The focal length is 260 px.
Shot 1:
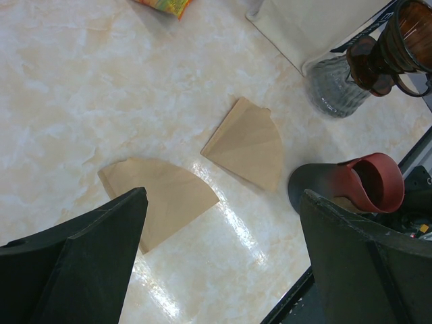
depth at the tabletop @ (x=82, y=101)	12.9 in
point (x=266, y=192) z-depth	15.6 in
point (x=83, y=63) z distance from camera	13.3 in
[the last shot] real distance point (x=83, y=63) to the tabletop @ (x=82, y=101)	2.1 in
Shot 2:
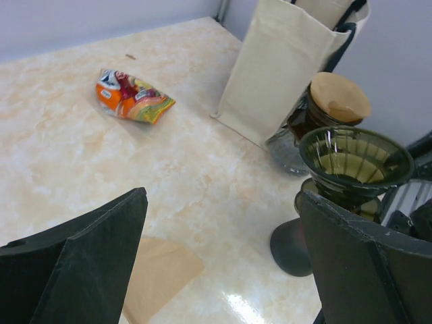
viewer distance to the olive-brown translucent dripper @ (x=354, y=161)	11.5 in
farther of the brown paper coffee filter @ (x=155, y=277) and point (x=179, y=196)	point (x=179, y=196)
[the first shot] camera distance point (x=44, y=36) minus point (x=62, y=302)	9.9 in
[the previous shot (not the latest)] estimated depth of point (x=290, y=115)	17.4 in
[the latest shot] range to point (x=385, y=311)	2.8 in
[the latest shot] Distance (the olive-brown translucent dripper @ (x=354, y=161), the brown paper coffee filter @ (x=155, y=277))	11.4 in
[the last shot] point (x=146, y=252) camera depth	14.2 in
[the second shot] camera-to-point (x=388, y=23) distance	23.0 in
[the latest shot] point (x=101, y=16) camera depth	23.3 in
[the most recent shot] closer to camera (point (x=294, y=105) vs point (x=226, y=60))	point (x=294, y=105)
